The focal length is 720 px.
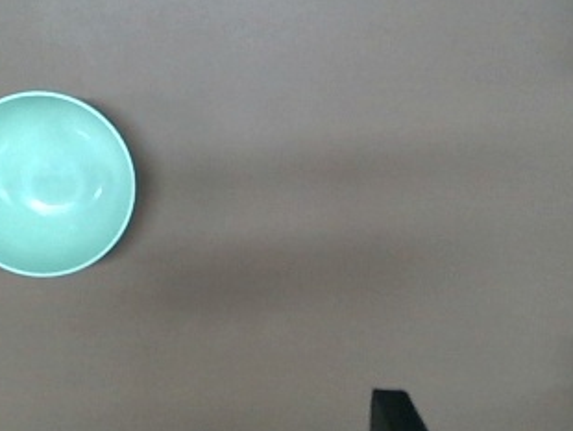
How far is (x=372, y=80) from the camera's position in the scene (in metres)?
0.55

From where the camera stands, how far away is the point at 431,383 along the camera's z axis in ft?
2.01

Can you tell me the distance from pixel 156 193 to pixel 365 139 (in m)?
0.17

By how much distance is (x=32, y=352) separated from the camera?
1.901 feet

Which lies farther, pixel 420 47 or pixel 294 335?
pixel 294 335

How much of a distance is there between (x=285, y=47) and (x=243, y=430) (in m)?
0.31

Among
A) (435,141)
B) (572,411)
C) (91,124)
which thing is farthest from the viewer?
(572,411)

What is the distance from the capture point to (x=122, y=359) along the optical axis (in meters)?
0.59

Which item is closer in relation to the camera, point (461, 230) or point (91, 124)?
point (91, 124)

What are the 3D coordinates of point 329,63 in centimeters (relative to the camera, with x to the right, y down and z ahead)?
(3.3, -11.6, 54.4)

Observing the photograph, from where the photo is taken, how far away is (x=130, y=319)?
58.0 cm

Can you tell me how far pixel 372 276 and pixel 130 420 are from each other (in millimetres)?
232

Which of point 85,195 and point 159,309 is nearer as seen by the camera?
point 85,195

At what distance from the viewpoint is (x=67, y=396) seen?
59.0 cm

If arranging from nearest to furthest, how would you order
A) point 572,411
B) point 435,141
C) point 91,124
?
point 91,124
point 435,141
point 572,411

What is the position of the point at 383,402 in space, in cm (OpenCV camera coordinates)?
(1.9, 3.7, 14.8)

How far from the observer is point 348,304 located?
0.59 meters

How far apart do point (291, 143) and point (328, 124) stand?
3.2 centimetres

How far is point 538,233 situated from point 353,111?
17.7 centimetres

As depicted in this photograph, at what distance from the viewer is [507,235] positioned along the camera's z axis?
0.59 metres

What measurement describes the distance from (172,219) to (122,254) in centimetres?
4.9

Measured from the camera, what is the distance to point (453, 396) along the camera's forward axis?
24.27 inches

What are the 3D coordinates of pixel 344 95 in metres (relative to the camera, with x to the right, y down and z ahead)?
(0.044, -0.093, 0.551)
